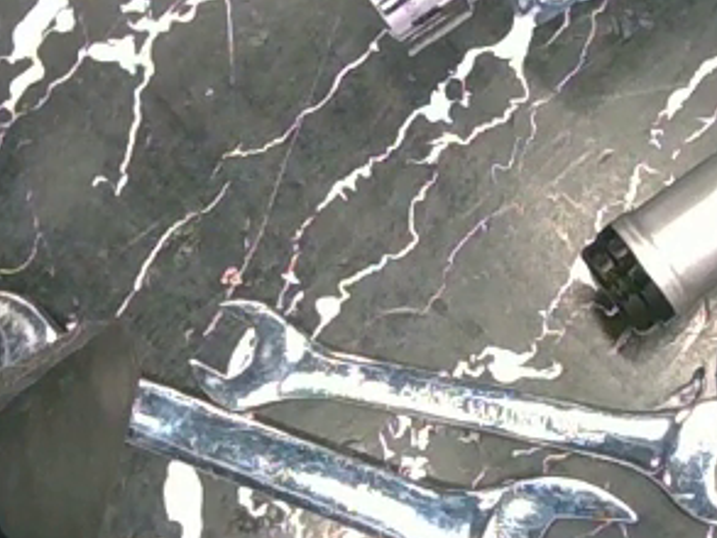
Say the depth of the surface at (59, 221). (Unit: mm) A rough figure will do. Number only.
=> 349
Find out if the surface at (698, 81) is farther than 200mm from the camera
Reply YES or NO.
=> YES
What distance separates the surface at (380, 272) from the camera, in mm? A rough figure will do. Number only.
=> 320
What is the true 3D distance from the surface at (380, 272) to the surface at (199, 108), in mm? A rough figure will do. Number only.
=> 81
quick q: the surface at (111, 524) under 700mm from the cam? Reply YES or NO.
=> YES
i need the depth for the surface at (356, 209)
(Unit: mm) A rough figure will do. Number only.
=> 324
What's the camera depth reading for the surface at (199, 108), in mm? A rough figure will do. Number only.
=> 342
